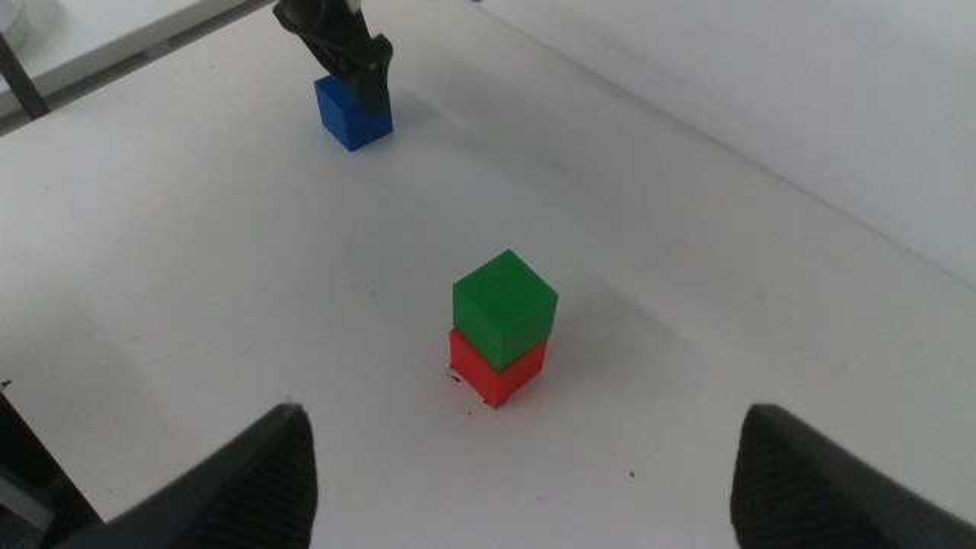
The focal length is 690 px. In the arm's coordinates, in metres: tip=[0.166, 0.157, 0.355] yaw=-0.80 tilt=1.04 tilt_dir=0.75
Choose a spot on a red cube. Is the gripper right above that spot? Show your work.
Red cube: at (500, 374)
Going straight down, the gripper lands: below the image
Gap right in the image ≈ 0.016 m
Gap up in the image ≈ 0.195 m
Image right, in the arm's axes = (cos(yaw), sin(yaw)) = (cos(-0.80), sin(-0.80)) = (0.697, -0.717)
Image up, in the arm's axes = (-sin(yaw), cos(yaw)) = (0.717, 0.697)
Move = gap right × image right + gap up × image up = 0.016 × (0.697, -0.717) + 0.195 × (0.717, 0.697) = (0.151, 0.124) m
New position = tip + move = (0.166, 0.157) + (0.151, 0.124) = (0.317, 0.281) m
Distance to move = √(0.151² + 0.124²) = 0.195 m
Lined up (within 0.02 m)? 0.195 ≥ 0.02, so no
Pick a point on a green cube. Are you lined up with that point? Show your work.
Green cube: at (507, 299)
Going straight down, the gripper lands: below the image
Gap right in the image ≈ 0.015 m
Gap up in the image ≈ 0.212 m
Image right, in the arm's axes = (cos(yaw), sin(yaw)) = (cos(-0.80), sin(-0.80)) = (0.697, -0.717)
Image up, in the arm's axes = (-sin(yaw), cos(yaw)) = (0.717, 0.697)
Move = gap right × image right + gap up × image up = 0.015 × (0.697, -0.717) + 0.212 × (0.717, 0.697) = (0.162, 0.137) m
New position = tip + move = (0.166, 0.157) + (0.162, 0.137) = (0.328, 0.294) m
Distance to move = √(0.162² + 0.137²) = 0.212 m
Lined up (within 0.02 m)? 0.212 ≥ 0.02, so no
